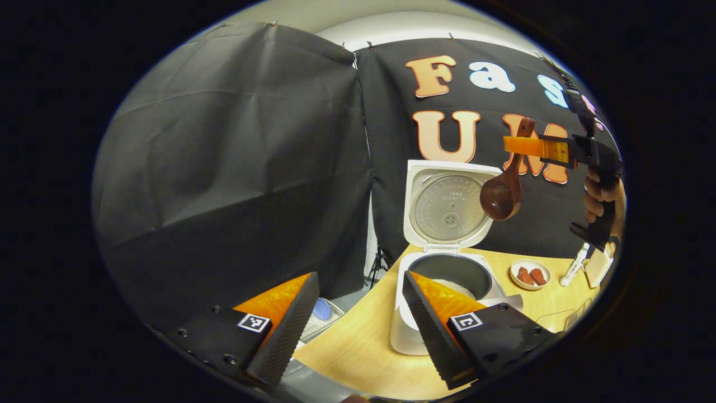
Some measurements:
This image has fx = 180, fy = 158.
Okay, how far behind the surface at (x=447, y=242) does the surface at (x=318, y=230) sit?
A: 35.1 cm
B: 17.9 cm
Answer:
A
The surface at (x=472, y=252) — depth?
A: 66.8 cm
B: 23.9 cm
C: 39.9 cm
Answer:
A
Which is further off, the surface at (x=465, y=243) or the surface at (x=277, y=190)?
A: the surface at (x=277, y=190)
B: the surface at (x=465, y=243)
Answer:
A
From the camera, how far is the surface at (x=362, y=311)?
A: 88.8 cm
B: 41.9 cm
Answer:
B
